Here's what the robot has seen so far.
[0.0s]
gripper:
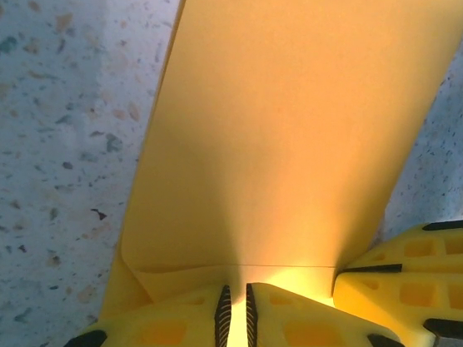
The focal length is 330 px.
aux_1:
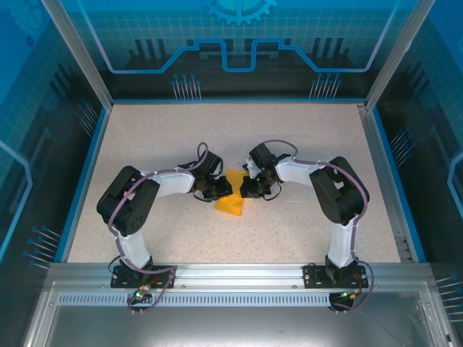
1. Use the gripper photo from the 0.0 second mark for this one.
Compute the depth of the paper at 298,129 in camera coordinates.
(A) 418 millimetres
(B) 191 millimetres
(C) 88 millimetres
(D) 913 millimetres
(C)
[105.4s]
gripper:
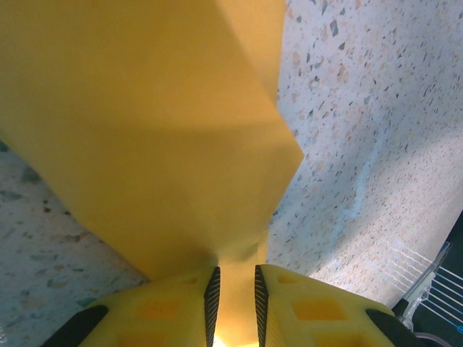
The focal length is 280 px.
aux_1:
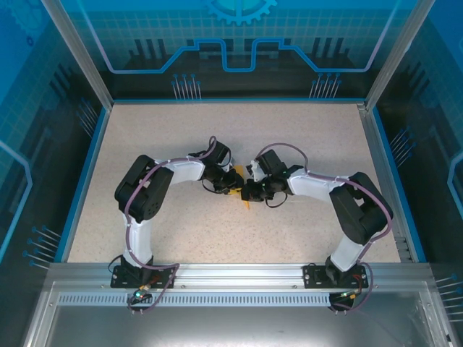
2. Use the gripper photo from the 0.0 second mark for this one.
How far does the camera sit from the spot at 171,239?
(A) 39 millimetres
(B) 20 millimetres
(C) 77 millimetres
(C)
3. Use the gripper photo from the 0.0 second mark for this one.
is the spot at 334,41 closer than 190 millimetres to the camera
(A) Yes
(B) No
(A)
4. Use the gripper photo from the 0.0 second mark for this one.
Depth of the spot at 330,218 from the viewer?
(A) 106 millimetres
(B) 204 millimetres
(A)
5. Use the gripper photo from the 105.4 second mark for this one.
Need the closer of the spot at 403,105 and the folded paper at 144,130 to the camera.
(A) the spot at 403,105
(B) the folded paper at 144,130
(B)
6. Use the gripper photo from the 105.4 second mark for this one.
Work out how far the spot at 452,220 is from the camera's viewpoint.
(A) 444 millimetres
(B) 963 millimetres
(A)
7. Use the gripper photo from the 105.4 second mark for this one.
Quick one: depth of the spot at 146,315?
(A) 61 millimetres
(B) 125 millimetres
(A)
